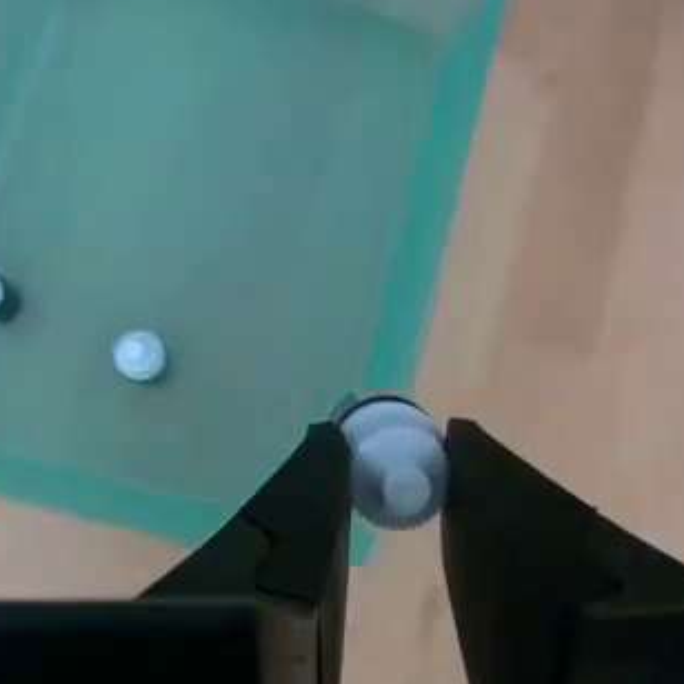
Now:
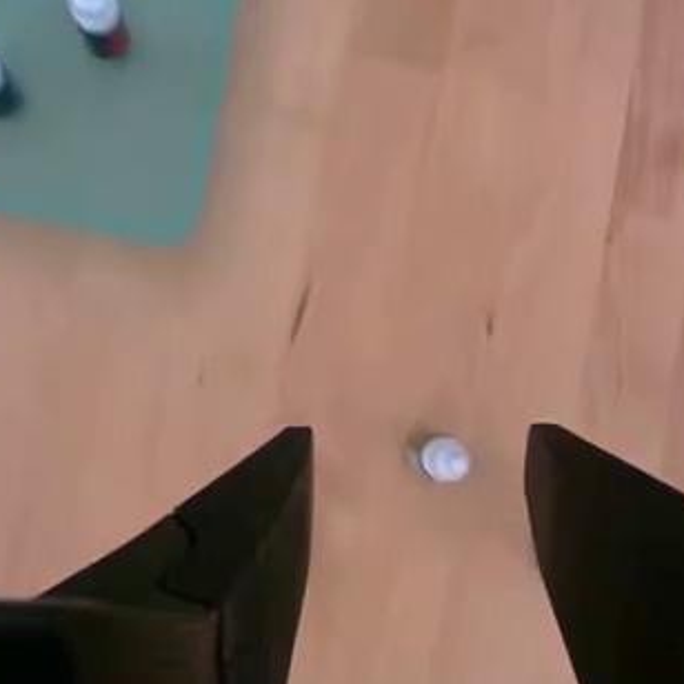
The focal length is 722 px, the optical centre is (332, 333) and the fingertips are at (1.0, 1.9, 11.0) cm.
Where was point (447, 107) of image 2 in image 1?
[592, 398]
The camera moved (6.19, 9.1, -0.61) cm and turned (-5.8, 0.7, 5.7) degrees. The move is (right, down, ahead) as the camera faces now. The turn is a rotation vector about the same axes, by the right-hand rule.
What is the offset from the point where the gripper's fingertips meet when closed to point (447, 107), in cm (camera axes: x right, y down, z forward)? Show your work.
Same point in image 1: (592, 398)
Lens distortion: small
Without the rotation = (592, 398) rotated by (5.8, -0.7, -5.7) degrees = (583, 299)
Parallax in y = 299 − 107 = 192 px
Pixels from centre = 299 − 333 = -34 px
Depth = (focal length × move down − pixels from centre × move ahead) ÷ parallax = (722 × 9.1 − (-34) × (-0.61)) ÷ 192 = (6570.2 − 20.74) ÷ 192 = 6549.46 ÷ 192 = 34.1 cm
Right of the camera = (x − centre x) × depth ÷ focal length = (447 − 332) × 34.1 ÷ 722 = 5.4 cm
Down from the camera = (y − centre y) × depth ÷ focal length = (107 − 333) × 34.1 ÷ 722 = -10.7 cm
Offset = (right, down, depth) − fingertips = (5.4, -10.7, 34.1) − (1.0, 1.9, 11.0) = (4.4, -12.6, 23.1) cm
Between the fingers? no
